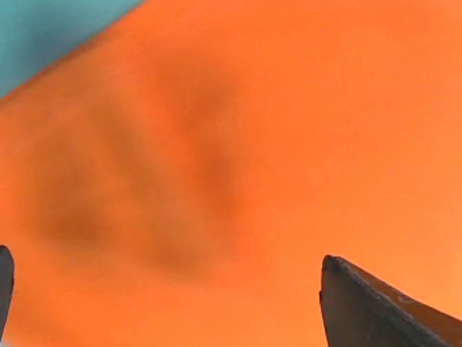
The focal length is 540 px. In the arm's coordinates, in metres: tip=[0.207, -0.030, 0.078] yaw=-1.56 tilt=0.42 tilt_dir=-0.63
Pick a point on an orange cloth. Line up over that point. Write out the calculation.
Orange cloth: pixel (381, 84)
Where the gripper would land: (122, 148)
Offset right in the picture: about 0.109 m
Offset up in the picture: about 0.020 m
Picture right, in the arm's axes = (cos(yaw), sin(yaw)) = (cos(-1.56), sin(-1.56)) = (0.011, -1.000)
Picture up, in the arm's axes = (-sin(yaw), cos(yaw)) = (1.000, 0.011)
Move = offset right * picture right + offset up * picture up = 0.109 * (0.011, -1.000) + 0.020 * (1.000, 0.011) = (0.021, -0.109) m
Target = tip + move = (0.207, -0.030) + (0.021, -0.109) = (0.228, -0.139) m
Distance to move = sqrt(0.021^2 + (-0.109)^2) = 0.111 m
Lined up before the move (within 0.02 m)? 0.111 >= 0.02, so no
